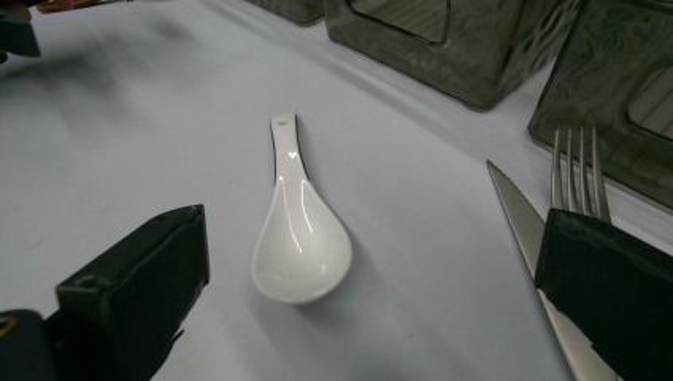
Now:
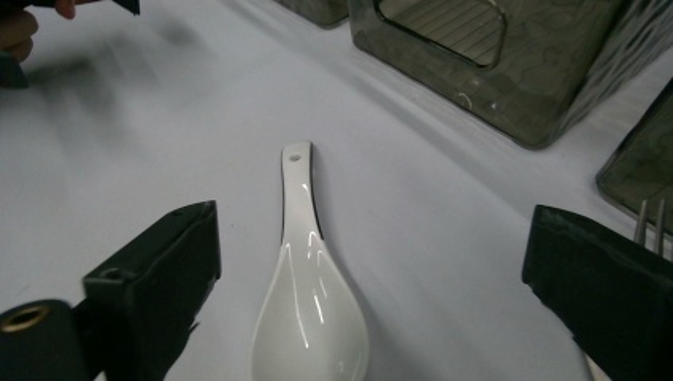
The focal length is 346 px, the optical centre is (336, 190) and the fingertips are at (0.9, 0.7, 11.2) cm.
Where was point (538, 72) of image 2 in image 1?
[477, 44]
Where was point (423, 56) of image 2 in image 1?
[387, 41]
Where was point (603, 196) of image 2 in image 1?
[534, 140]
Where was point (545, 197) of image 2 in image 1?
[491, 145]
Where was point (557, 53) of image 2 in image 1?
[490, 28]
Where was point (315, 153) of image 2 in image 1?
[299, 122]
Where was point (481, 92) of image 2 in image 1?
[435, 66]
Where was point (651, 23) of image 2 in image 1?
[558, 6]
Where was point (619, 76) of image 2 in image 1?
[543, 52]
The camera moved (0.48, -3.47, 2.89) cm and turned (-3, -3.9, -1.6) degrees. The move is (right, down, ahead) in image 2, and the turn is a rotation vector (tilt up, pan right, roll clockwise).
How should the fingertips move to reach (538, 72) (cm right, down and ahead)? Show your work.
Match in image 1: (477, 44)
Lens distortion: small
Without the rotation = (477, 44) rotated by (3, 3.9, 1.6) degrees = (514, 22)
Disparity in y = 22 - 72 = -50 px
Pixels from centre = 22 - 190 = -168 px
Depth = (focal length × move down - pixels from centre × move ahead) / disparity = (346 × (-3.47) - (-168) × 2.89) / (-50) = (-1200.62 - (-485.52)) / (-50) = -715.1 / (-50) = 14.3 cm
Right of the camera ≈ 8.5 cm
Down from the camera ≈ -4.9 cm
Offset = (right, down, depth) - fingertips = (8.5, -4.9, 14.3) - (0.9, 0.7, 11.2) = (7.6, -5.6, 3.1) cm
Between the fingers? no
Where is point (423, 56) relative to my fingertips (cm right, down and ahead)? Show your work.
Match in image 1: (387, 41)
Lens distortion: small
Without the rotation = (387, 41) rotated by (3, 3.9, 1.6) degrees = (418, 19)
Disparity in y = 19 - 56 = -37 px
Pixels from centre = 19 - 190 = -171 px
Depth = (focal length × move down - pixels from centre × move ahead) / disparity = (346 × (-3.47) - (-171) × 2.89) / (-37) = (-1200.62 - (-494.19)) / (-37) = -706.43 / (-37) = 19.1 cm
Right of the camera = (x - centre x) × depth / focal length = (423 - 336) × 19.1 / 346 = 4.8 cm
Down from the camera = (y - centre y) × depth / focal length = (56 - 190) × 19.1 / 346 = -7.4 cm
Offset = (right, down, depth) - fingertips = (4.8, -7.4, 19.1) - (0.9, 0.7, 11.2) = (3.9, -8.1, 7.9) cm
Between the fingers? no
